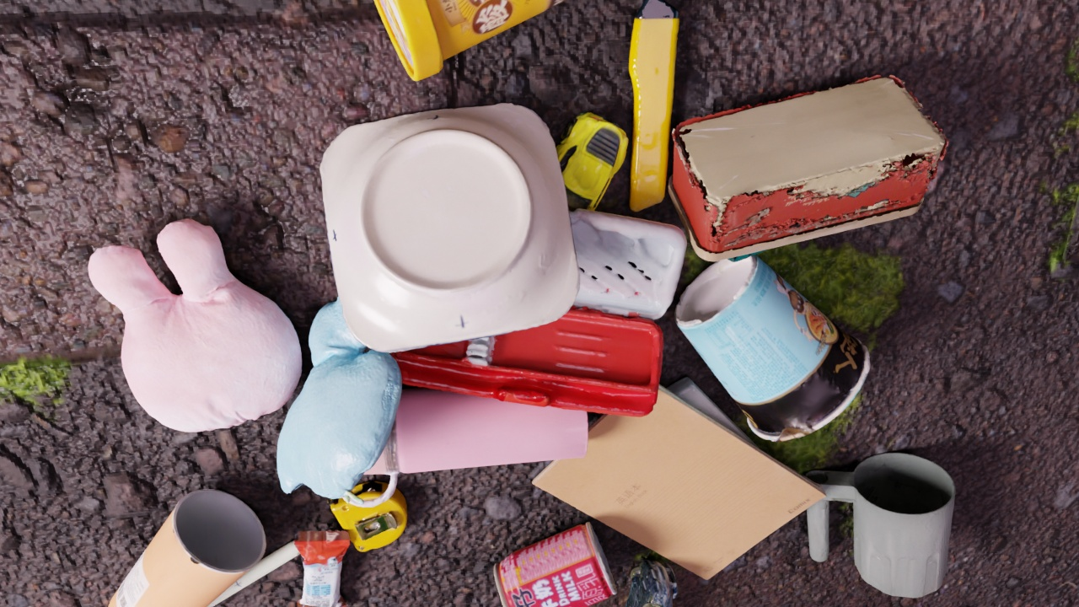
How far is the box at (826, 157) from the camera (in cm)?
53.3
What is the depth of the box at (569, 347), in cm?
56.9
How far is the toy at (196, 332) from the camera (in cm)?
55.0
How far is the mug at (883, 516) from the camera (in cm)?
71.4
